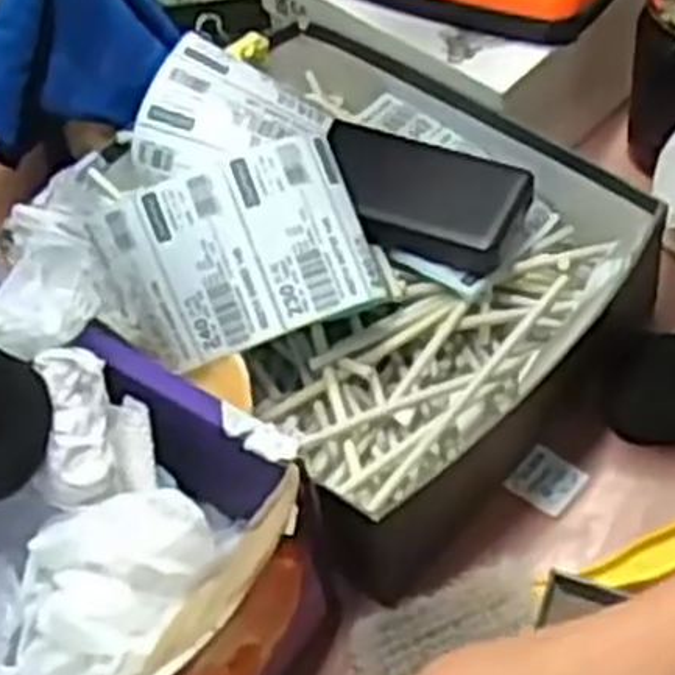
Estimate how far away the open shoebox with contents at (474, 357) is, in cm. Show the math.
Opposite edges: (387, 57), (387, 606)
Physical size ≈ 32.8 cm
Size in pixels = 606 − 57 = 549 px
Focal length ≈ 1230 px
Distance from the camera = focal length × physical size ÷ size in pixels = 1230 × 32.8 ÷ 549 = 73.5 cm
